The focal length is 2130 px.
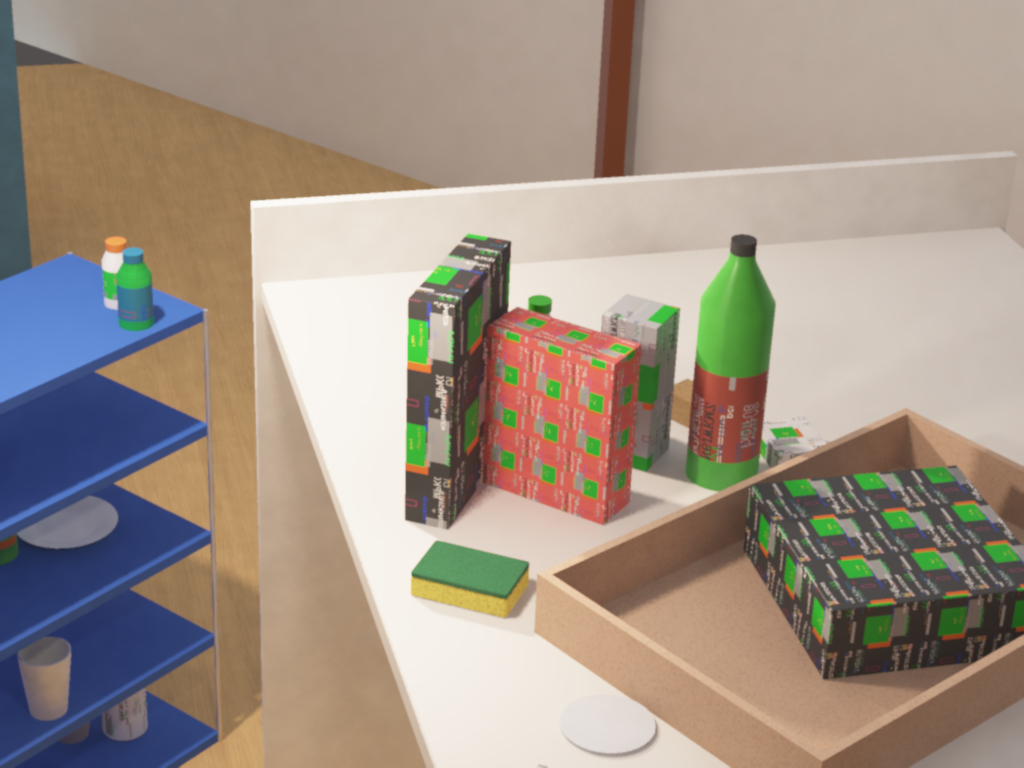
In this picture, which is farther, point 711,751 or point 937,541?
point 937,541

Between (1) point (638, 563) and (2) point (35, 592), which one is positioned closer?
(1) point (638, 563)

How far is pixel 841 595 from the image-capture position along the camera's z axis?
2195 mm

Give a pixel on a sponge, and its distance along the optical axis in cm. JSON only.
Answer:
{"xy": [470, 578], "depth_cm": 230.4}

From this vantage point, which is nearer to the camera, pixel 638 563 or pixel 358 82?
pixel 638 563

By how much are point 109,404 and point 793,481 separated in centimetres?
134.7

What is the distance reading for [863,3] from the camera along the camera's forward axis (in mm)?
4721

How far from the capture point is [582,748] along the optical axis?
2.10m

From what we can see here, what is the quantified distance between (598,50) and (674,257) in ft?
7.18

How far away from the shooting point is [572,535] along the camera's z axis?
244.7 cm

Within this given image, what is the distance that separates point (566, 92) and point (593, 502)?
3007 millimetres

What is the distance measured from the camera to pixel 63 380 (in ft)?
9.90

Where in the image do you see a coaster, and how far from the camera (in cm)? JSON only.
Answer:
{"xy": [607, 725], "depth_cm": 212.7}

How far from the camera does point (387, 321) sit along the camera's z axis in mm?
2914

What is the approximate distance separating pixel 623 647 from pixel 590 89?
3.29 meters

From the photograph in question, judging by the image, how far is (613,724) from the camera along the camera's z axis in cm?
212.9

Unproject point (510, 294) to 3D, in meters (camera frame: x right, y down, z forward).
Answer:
(-0.002, -0.126, 3.004)

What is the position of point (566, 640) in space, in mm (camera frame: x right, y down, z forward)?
(57, 269, 2231)

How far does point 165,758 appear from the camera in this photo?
11.534 ft
